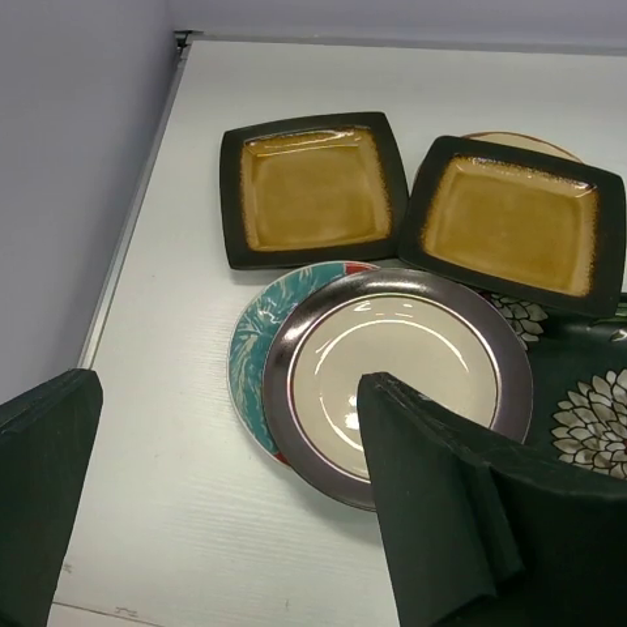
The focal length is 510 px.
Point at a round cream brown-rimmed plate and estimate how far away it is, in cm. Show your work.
Location: (412, 325)
Edge pixels: (272, 432), (507, 324)
Apparent size = √((507 - 272)² + (432 - 324)²) = 259 px
Real size ≈ 21.8 cm
Depth = focal length × real size / apparent size = 510 × 21.8 / 259 = 42.9 cm
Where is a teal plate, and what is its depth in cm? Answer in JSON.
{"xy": [257, 325], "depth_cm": 50.0}
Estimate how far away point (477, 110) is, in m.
0.601
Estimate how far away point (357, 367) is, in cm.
46.2
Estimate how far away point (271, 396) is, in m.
0.451
